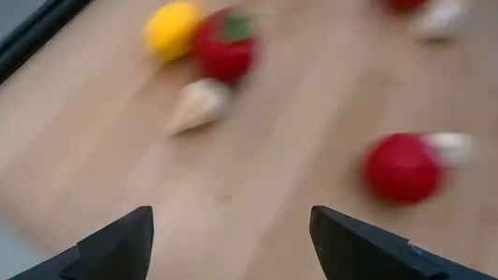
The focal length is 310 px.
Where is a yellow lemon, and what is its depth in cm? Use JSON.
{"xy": [176, 19], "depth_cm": 29.9}
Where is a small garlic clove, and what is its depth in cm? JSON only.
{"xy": [205, 95], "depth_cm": 28.6}
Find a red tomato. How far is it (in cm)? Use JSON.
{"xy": [224, 47], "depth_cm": 28.0}
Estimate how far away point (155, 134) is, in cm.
30.7
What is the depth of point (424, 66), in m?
0.378
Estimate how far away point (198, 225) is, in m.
0.284
